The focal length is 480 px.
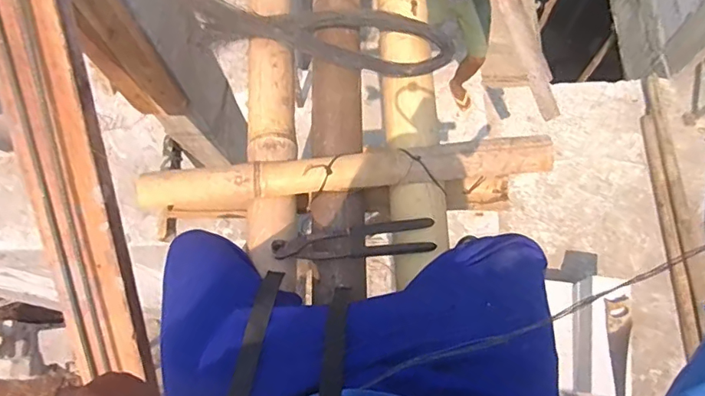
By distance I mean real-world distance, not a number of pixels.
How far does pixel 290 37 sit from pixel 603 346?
219.2 centimetres

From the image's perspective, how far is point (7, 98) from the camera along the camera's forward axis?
25.80 inches

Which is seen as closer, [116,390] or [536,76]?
[116,390]

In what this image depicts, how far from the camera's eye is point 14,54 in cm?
63.8

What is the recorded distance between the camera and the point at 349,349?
0.542 metres

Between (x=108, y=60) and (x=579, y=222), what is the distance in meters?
2.488

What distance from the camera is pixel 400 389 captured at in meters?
0.513

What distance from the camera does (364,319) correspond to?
0.574 m

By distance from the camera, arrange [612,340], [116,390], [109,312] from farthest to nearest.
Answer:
1. [612,340]
2. [109,312]
3. [116,390]

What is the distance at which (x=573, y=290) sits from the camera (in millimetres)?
2564

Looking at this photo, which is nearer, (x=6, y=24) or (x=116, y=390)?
(x=116, y=390)

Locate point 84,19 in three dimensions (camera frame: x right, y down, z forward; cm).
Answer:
(-41.3, -27.3, 77.8)

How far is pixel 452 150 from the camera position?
2.302ft

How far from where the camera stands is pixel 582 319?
2387 mm

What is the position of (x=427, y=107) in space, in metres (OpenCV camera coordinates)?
(0.117, -0.137, 0.752)

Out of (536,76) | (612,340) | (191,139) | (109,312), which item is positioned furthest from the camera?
(612,340)

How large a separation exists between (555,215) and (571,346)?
0.738 metres

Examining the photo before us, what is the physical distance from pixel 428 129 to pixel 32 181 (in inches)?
22.37

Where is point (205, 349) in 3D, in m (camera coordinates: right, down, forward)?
(-0.167, 0.174, 0.535)

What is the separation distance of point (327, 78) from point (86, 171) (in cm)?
37.5

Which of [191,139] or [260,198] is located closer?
[260,198]

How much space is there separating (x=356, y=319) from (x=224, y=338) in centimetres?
15.6

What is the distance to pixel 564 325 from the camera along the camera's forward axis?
2.534 meters
